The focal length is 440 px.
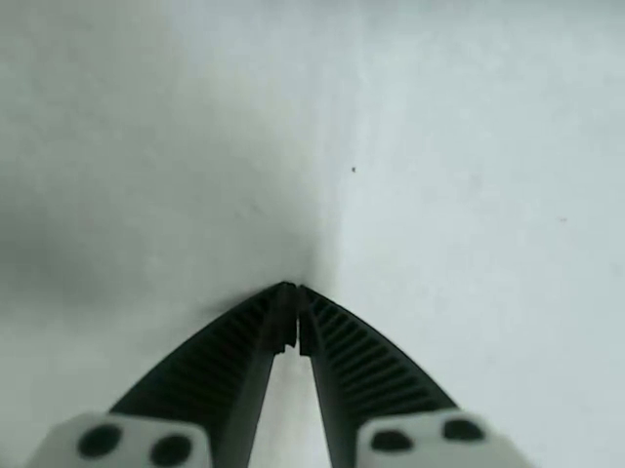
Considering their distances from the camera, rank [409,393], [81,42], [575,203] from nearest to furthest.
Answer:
[409,393]
[81,42]
[575,203]

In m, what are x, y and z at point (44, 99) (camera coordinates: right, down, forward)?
(-0.076, -0.037, 0.121)

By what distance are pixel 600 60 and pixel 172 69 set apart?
123 millimetres

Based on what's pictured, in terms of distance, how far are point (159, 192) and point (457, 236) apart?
94mm

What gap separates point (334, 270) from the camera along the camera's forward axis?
144mm

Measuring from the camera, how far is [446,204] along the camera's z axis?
140 millimetres

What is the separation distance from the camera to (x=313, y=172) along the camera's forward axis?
0.438 feet

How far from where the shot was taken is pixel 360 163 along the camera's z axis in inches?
5.27

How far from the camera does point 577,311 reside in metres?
0.15

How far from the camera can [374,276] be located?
0.15 m

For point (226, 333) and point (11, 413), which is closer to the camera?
point (226, 333)

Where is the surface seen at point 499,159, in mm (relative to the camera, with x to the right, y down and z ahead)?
(55, -23, 136)

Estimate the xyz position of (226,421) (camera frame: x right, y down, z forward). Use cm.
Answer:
(-1.8, 3.5, 8.1)

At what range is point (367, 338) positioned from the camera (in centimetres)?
10.6

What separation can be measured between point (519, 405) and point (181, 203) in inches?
5.58

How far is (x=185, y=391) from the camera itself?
0.09 meters

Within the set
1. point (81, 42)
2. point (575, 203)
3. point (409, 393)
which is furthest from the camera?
point (575, 203)

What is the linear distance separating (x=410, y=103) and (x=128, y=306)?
0.354 ft

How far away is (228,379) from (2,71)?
0.10m

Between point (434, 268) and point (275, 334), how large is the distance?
0.06 m

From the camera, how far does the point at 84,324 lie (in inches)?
5.58

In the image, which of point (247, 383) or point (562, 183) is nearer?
point (247, 383)

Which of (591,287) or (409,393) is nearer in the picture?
(409,393)
